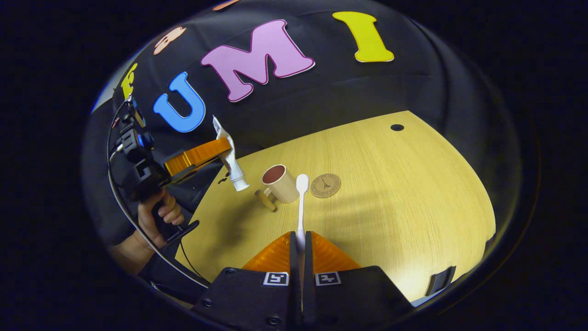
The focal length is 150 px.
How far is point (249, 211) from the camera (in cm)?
45.7
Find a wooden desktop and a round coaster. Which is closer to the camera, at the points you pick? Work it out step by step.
Wooden desktop: at (391, 193), depth ≈ 28.8 cm
Round coaster: at (325, 185), depth ≈ 40.3 cm
Depths: 28.8 < 40.3
Answer: wooden desktop
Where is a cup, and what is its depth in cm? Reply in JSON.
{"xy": [279, 183], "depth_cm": 35.8}
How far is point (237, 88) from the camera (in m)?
0.46
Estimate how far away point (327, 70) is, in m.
0.41
